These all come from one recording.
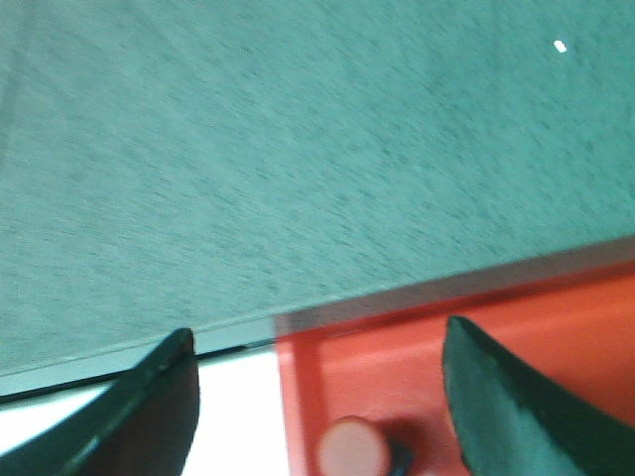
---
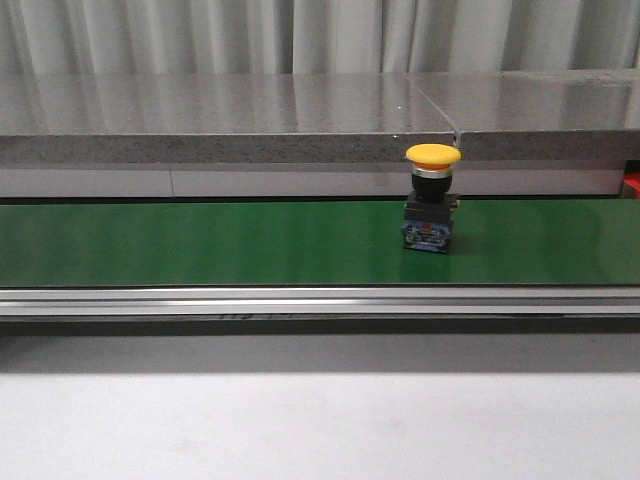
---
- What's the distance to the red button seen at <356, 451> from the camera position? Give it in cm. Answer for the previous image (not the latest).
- Close to 24.3 cm.
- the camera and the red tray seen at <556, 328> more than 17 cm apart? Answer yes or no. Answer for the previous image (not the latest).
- yes
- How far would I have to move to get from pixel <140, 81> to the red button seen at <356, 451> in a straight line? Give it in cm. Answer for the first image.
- Approximately 32.2 cm.
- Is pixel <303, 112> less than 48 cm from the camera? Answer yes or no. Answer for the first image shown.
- yes
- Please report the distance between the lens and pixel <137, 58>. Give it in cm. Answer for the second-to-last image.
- 41.3 cm.
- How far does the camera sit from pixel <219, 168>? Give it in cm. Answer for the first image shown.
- 33.1 cm.
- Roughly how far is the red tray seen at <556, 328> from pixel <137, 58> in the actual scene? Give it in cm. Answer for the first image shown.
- Looks like 38.1 cm.
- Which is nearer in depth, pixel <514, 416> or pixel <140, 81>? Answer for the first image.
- Pixel <514, 416>, it seems.
